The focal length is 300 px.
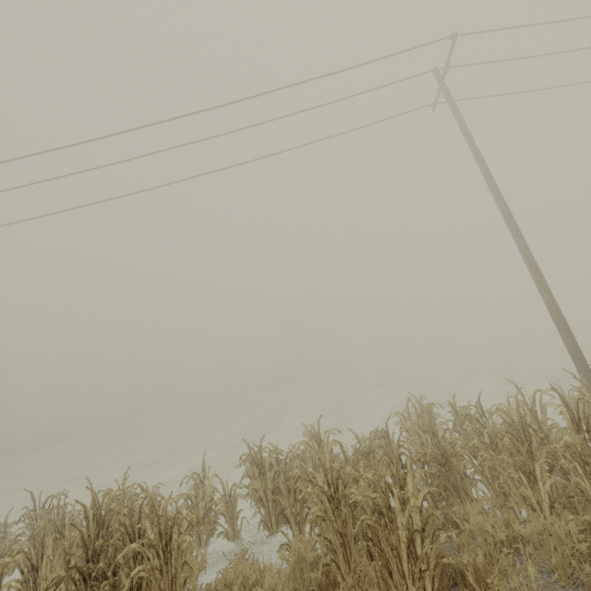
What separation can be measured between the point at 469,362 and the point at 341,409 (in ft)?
50.8

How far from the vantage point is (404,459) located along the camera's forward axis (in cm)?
899

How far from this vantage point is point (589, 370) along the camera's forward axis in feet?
25.3

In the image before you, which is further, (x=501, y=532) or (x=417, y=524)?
(x=501, y=532)

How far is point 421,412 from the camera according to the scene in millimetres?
7938

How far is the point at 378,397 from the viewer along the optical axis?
70.1ft

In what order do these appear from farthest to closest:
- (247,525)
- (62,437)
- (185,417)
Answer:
(62,437) > (185,417) > (247,525)

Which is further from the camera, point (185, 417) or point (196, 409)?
point (196, 409)

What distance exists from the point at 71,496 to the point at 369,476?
59.7 ft

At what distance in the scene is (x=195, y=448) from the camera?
1936 cm

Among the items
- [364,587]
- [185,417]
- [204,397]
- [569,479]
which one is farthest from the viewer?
[204,397]

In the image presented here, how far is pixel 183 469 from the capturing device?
14617mm

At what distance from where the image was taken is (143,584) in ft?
11.4

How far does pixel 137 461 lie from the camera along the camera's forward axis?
783 inches

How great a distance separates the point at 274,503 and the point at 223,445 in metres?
13.2

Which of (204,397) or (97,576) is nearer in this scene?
(97,576)

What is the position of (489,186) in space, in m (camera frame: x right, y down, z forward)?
(6.27, -3.50, 9.54)
